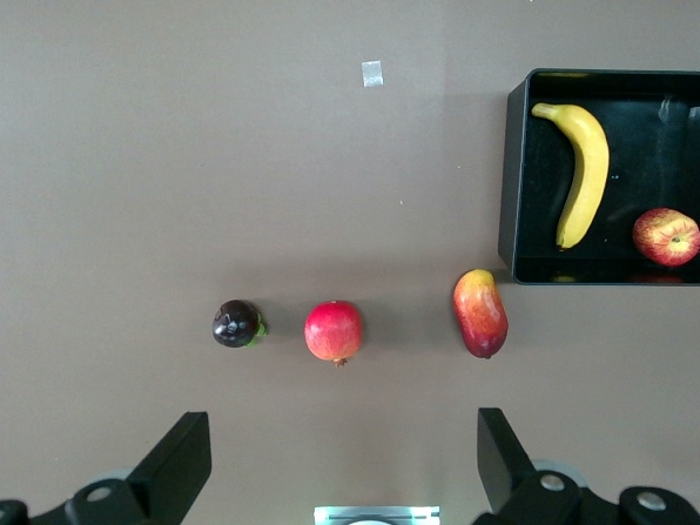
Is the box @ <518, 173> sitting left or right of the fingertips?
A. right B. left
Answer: A.
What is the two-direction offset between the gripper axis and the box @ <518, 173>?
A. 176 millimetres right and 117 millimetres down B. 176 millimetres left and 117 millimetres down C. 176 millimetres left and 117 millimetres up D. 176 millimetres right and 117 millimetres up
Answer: D.
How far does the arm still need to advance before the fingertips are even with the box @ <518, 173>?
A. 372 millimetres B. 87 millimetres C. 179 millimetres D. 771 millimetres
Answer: A.
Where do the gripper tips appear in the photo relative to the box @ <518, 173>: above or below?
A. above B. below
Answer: B.
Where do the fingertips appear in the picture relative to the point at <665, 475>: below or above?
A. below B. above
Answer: B.
